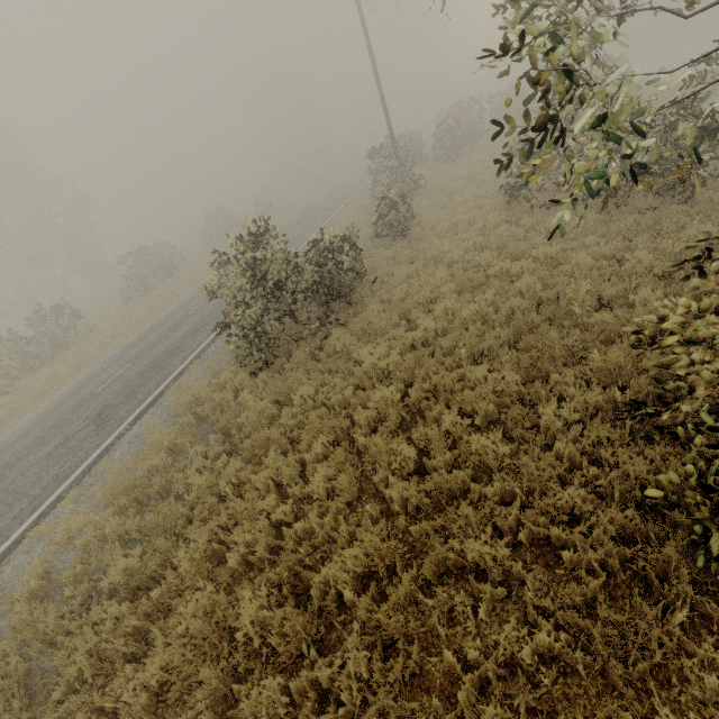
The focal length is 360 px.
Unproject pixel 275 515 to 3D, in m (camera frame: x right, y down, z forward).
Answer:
(-1.30, 2.41, 5.57)

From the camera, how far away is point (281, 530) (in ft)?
19.0

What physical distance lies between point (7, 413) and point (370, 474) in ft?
58.7

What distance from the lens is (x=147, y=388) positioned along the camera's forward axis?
11.9 meters

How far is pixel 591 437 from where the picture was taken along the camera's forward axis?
15.4ft

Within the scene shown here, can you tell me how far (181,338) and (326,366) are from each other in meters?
8.73

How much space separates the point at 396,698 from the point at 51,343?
27947 millimetres

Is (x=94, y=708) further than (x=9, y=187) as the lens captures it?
No

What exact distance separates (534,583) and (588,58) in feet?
16.3

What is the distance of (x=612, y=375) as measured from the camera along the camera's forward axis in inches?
214

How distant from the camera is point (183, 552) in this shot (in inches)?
214

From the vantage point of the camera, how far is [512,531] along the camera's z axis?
14.3ft

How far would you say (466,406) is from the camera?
6.11 m

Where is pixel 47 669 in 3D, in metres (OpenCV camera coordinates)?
(-4.48, 4.45, 5.16)

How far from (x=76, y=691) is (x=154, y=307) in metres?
22.5

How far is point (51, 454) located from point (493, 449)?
12.0m

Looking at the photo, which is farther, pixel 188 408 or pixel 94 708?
pixel 188 408

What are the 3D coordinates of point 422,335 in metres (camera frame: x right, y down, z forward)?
(1.47, -0.56, 8.30)

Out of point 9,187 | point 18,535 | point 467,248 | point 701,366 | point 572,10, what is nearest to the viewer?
point 701,366

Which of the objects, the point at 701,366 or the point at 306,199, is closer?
the point at 701,366

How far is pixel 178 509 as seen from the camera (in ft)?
21.2

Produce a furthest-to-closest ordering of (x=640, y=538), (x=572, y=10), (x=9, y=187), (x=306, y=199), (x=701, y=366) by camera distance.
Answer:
1. (x=306, y=199)
2. (x=9, y=187)
3. (x=572, y=10)
4. (x=640, y=538)
5. (x=701, y=366)

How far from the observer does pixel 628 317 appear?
19.6ft
